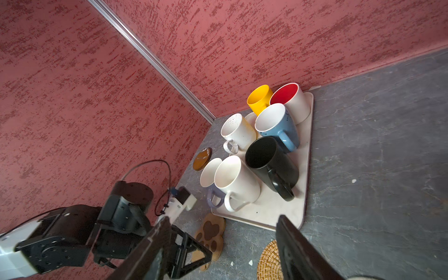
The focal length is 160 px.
### Give the depth of the black mug at pixel column 280, row 171 relative to the camera.
Approximately 12.3 inches

### To pick up the black mug at pixel column 280, row 171, how wide is it across?
Approximately 2.7 inches

### In this picture, how far from the camera is the white mug at pixel column 235, row 180?
Approximately 12.9 inches

### Find the real distance, not the image one, between the white mug at pixel column 235, row 180 and the black mug at pixel column 280, row 171.
Approximately 3.6 inches

